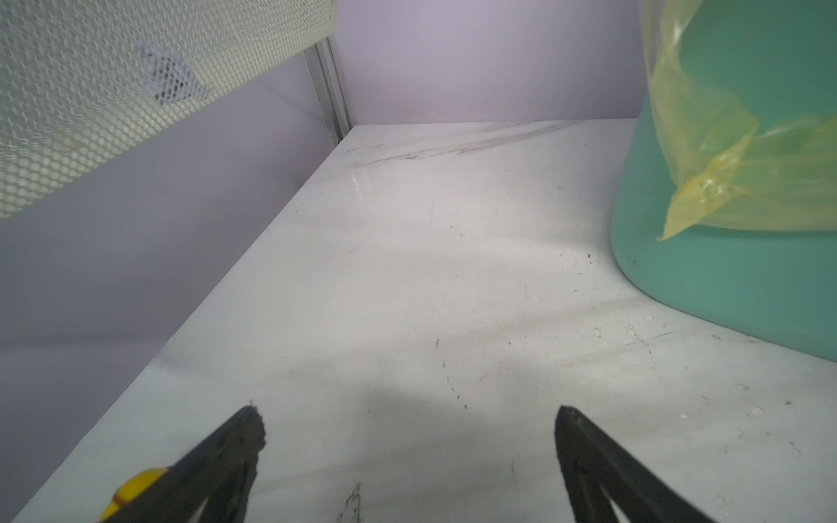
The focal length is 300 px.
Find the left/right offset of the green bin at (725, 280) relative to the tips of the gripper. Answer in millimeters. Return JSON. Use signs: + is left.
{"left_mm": -157}
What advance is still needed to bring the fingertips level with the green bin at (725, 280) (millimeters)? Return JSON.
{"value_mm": 62}
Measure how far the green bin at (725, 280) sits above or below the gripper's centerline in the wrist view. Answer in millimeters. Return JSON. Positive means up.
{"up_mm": 13}
